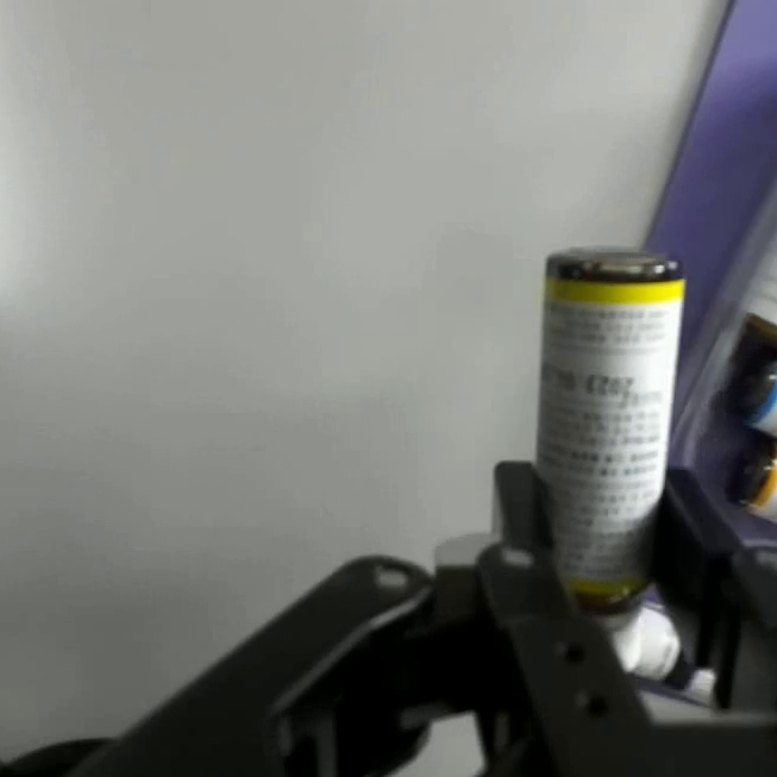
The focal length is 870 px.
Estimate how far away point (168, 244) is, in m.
0.267
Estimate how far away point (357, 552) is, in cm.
29.8
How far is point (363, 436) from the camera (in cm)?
28.4
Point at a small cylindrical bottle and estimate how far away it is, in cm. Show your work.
Position in the image: (611, 400)
Edge pixels: (538, 423), (669, 434)
Span in pixels = sqrt((669 - 538)**2 + (434 - 423)**2) = 131 px
Physical span ~ 2.3 cm
Distance from the camera = focal length * physical span / span in pixels = 870 * 2.3 / 131 = 15.3 cm
